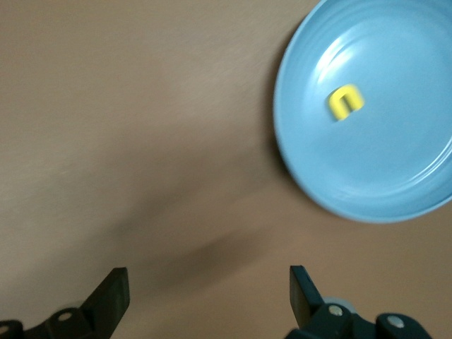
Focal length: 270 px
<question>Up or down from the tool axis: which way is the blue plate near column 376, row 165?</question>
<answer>up</answer>
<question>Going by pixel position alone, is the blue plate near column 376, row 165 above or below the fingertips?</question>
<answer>above</answer>
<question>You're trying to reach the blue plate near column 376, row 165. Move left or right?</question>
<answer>right</answer>
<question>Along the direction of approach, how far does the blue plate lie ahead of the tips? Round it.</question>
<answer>0.08 meters</answer>
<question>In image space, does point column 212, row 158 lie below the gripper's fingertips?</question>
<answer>no</answer>
